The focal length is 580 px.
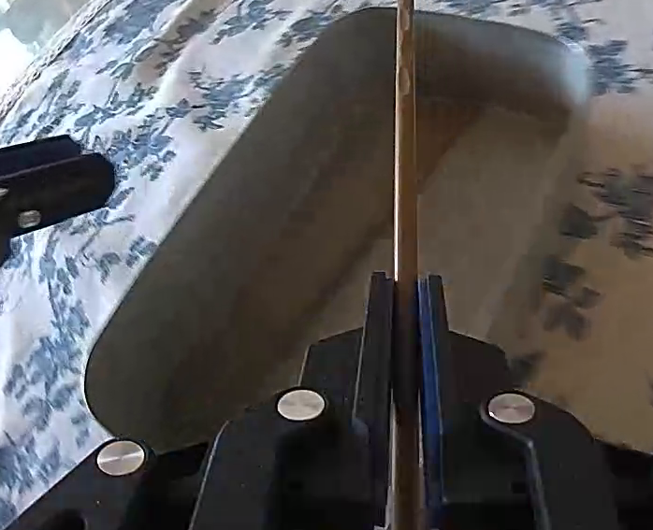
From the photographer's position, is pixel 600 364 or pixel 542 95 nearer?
pixel 600 364

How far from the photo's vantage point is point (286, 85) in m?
0.235

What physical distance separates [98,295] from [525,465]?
246mm

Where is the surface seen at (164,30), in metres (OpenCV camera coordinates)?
(-0.121, -0.163, 0.379)

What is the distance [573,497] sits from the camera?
64mm

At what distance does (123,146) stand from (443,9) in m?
0.212

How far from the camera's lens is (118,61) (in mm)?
390

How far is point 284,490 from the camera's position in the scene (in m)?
0.075

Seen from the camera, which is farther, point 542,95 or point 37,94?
point 37,94

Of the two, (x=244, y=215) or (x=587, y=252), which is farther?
(x=244, y=215)

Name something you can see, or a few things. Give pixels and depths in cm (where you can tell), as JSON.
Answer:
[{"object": "thin brown wooden chopstick", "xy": [404, 121]}, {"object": "grey rectangular metal tray", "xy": [259, 195], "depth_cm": 24.4}]

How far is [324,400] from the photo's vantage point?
8.7 cm

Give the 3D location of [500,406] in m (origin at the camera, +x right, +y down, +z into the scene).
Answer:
(0.025, 0.022, 0.083)

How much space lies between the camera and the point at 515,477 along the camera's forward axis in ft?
0.243

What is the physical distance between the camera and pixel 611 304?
198mm

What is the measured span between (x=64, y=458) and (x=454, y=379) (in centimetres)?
22.5

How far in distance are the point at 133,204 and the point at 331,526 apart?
26.7cm

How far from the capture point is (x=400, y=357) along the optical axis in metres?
0.109
